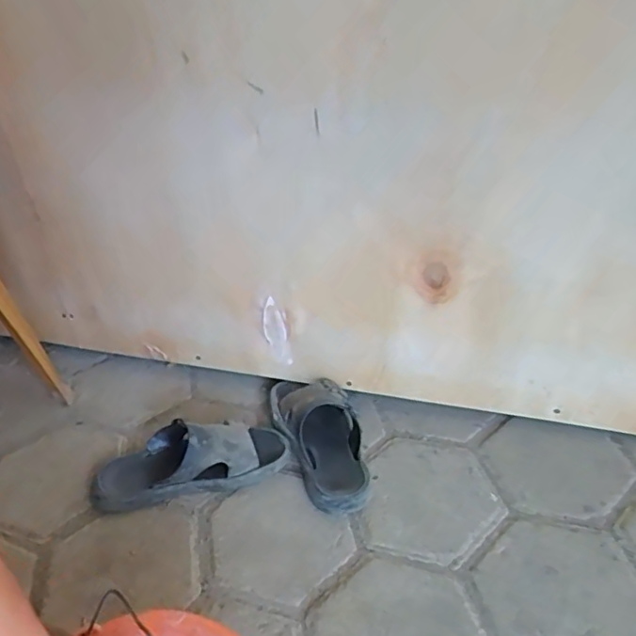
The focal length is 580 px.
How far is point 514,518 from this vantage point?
74.7 cm

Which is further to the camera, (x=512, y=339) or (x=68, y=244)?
(x=68, y=244)

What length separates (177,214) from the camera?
2.801ft

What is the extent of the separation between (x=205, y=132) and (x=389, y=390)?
18.20 inches

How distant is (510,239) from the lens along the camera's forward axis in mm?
672

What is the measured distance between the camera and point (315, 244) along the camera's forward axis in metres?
0.791

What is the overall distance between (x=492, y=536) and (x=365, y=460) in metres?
0.202

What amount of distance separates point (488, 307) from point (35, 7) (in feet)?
2.253

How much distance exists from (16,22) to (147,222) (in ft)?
0.975

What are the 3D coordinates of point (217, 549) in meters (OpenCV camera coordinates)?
(-0.127, 0.293, 0.732)

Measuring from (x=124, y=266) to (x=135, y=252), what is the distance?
3.9 cm

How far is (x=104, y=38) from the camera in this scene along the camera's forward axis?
725 mm

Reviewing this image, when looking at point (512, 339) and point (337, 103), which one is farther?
point (512, 339)

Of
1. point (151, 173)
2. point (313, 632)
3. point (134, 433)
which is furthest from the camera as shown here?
point (134, 433)

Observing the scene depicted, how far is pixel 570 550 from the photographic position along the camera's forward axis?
702mm

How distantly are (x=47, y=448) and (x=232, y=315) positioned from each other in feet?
1.148

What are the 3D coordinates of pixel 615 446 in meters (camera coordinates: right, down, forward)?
(0.421, 0.182, 0.819)

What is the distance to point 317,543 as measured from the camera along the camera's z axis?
0.740m

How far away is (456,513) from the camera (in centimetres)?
76.1

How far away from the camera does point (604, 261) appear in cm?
62.7

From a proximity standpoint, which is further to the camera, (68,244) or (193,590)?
(68,244)

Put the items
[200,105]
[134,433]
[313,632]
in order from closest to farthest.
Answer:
[313,632], [200,105], [134,433]

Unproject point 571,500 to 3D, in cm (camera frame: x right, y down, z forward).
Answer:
(33.1, 23.8, 75.6)
